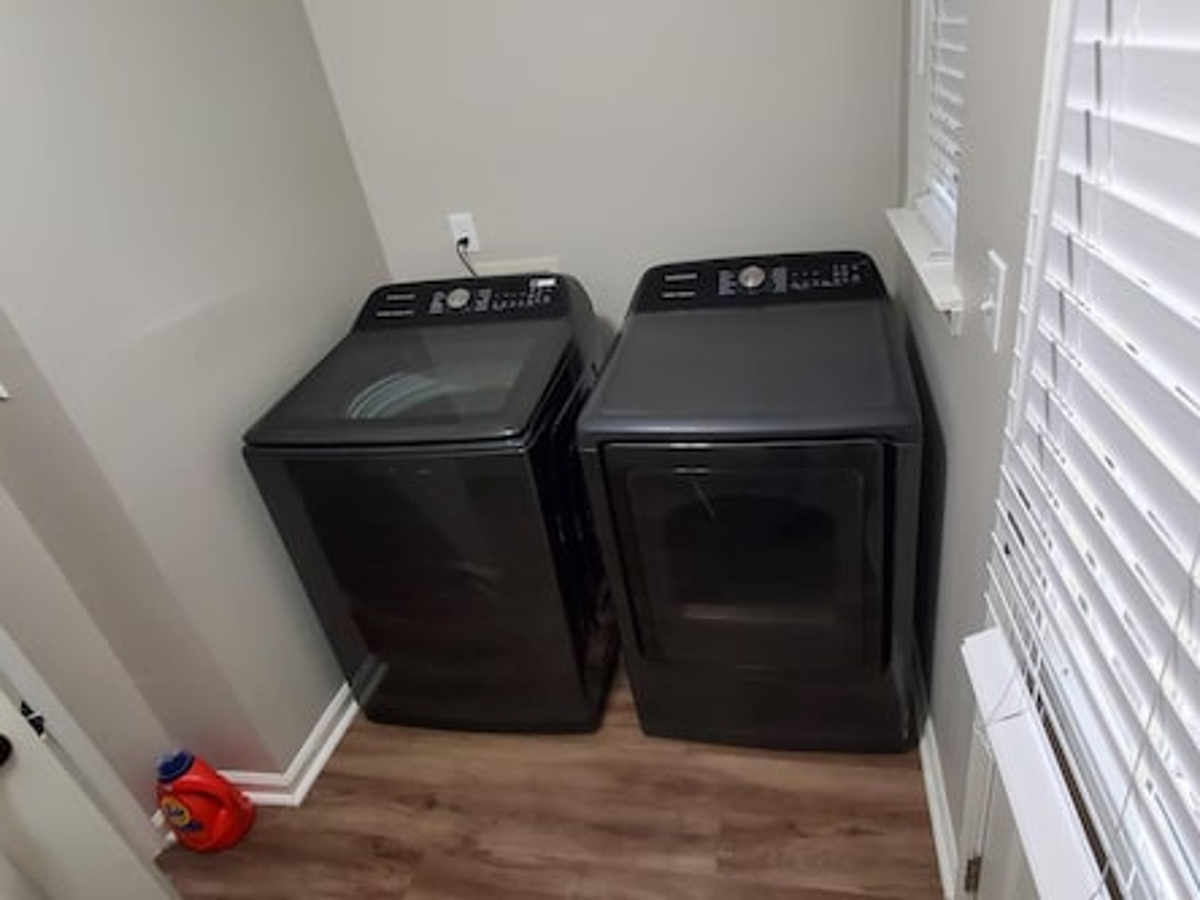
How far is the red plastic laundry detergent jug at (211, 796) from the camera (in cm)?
158.8
